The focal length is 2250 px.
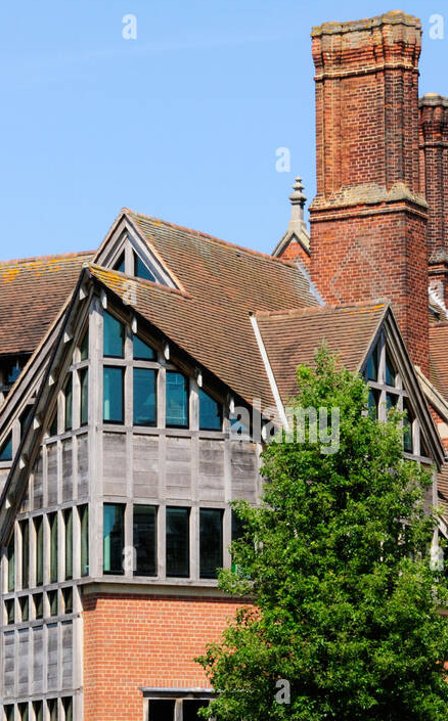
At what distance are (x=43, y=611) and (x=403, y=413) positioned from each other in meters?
8.47

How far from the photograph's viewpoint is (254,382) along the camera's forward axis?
4632cm

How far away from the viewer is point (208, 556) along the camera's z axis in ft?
147

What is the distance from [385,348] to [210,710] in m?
9.98

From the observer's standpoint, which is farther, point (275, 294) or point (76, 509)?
point (275, 294)

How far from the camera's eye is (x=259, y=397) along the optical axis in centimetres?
4580

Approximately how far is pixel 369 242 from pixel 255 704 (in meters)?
16.1

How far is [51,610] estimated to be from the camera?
45445 mm

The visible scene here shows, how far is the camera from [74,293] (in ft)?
148

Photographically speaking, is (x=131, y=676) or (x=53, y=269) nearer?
(x=131, y=676)

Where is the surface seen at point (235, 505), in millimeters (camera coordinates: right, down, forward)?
(220, 2733, 42332)

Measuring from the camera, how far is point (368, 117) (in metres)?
54.4

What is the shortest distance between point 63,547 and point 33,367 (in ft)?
13.9

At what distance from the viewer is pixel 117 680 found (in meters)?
43.7

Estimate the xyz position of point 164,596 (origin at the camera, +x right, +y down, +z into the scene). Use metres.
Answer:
(-1.19, 4.67, 44.40)

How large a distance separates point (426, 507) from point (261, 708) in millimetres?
7753

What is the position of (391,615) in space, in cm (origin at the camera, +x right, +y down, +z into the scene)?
(298, 454, 3994)

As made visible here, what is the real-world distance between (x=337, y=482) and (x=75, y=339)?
7247 millimetres

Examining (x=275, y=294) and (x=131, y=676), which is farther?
(x=275, y=294)

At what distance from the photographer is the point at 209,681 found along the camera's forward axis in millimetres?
44229

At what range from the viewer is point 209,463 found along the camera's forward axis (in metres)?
44.8
